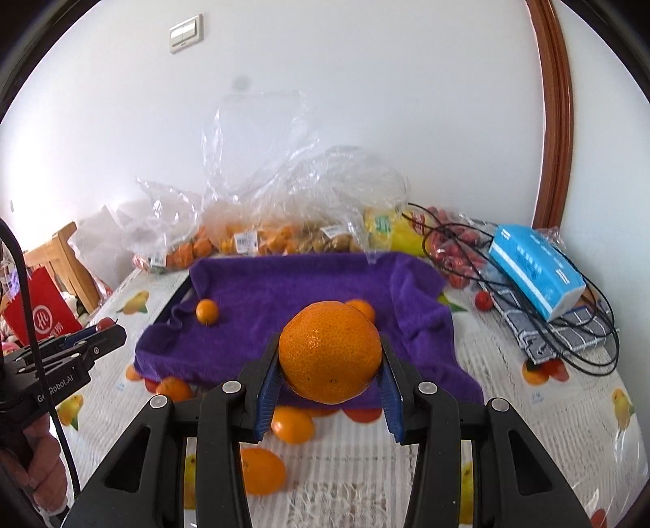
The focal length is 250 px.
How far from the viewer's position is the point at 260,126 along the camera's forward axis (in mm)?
315

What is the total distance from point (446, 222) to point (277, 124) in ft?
1.081

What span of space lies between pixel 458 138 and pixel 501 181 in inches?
5.54

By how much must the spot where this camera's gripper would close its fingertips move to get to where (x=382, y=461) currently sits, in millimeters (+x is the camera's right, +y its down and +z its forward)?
(42, 117, 34)

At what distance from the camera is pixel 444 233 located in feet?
1.248

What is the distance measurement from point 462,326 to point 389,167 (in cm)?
20.4

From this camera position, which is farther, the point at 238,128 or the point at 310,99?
the point at 310,99

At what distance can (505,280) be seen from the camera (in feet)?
0.994

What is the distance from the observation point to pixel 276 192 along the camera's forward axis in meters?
0.356

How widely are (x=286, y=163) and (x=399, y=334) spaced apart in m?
0.256

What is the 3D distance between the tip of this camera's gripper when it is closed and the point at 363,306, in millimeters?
146

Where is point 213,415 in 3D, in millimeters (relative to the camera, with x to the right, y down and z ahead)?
(-34, 41, 60)

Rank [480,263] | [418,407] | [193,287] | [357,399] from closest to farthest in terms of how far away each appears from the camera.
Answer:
1. [418,407]
2. [357,399]
3. [480,263]
4. [193,287]

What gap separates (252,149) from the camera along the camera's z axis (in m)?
0.326

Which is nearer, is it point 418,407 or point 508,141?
point 418,407

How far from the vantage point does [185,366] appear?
0.699 feet

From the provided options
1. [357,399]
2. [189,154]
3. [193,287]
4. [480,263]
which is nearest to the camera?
[357,399]

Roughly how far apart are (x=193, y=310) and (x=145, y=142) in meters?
0.471

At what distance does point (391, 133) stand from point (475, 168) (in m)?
0.194

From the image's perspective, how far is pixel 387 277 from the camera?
13.64 inches

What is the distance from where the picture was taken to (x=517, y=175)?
409 mm

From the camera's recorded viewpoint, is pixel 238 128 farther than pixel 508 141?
No

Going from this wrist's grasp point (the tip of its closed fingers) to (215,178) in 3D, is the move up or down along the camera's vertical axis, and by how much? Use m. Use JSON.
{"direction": "up", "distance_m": 0.153}

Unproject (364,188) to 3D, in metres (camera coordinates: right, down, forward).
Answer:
(0.042, -0.106, 0.289)

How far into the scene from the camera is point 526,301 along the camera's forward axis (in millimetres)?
267

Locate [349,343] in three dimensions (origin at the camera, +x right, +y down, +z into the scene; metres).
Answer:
(0.008, 0.025, 0.092)

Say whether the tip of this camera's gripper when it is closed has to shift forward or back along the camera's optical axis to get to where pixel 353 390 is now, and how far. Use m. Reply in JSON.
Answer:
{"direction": "back", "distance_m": 0.036}
